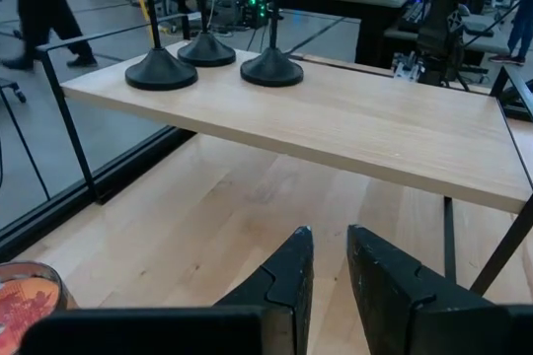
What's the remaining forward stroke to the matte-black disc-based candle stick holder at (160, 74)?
219 mm
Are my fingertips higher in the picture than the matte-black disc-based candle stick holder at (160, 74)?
no
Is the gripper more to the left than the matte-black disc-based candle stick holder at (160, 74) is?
no
